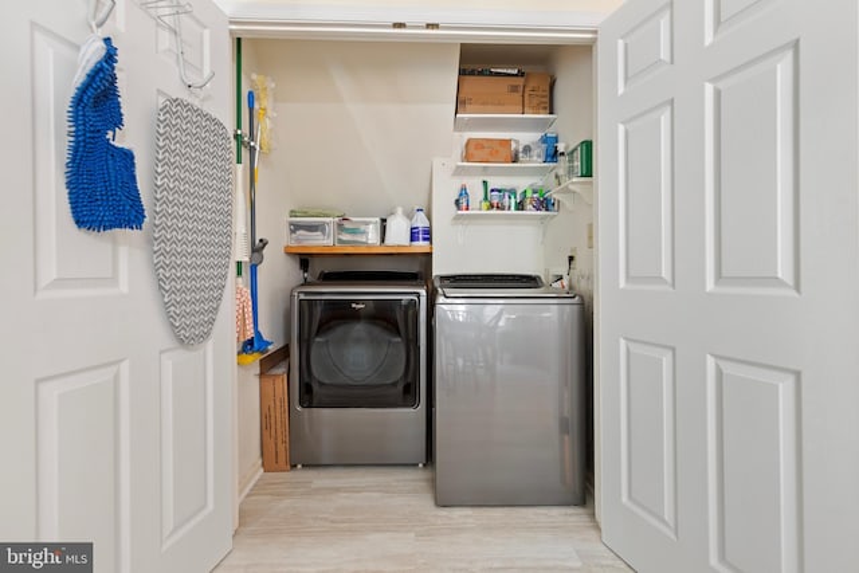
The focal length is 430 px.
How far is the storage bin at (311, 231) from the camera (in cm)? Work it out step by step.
Edges: (287, 231), (334, 231)
Actual size ≈ 28.5 cm
Size in pixels = 334 - 287 = 47 px
Distance from the camera = focal length * actual size / size in pixels = 430 * 28.5 / 47 = 260.7 cm
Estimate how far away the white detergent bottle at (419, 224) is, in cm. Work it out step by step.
Edges: (420, 207), (420, 245)
Actual size ≈ 23.8 cm
Size in pixels = 245 - 207 = 38 px
Distance from the camera = focal length * actual size / size in pixels = 430 * 23.8 / 38 = 269.3 cm
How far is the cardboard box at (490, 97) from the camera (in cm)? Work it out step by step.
Edges: (457, 95), (523, 95)
Actual size ≈ 37.0 cm
Size in pixels = 523 - 457 = 66 px
Distance from the camera = focal length * actual size / size in pixels = 430 * 37.0 / 66 = 241.1 cm
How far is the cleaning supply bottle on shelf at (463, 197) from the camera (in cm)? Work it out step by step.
Edges: (463, 183), (463, 211)
Actual size ≈ 16.5 cm
Size in pixels = 211 - 183 = 28 px
Distance from the camera = focal length * actual size / size in pixels = 430 * 16.5 / 28 = 253.4 cm
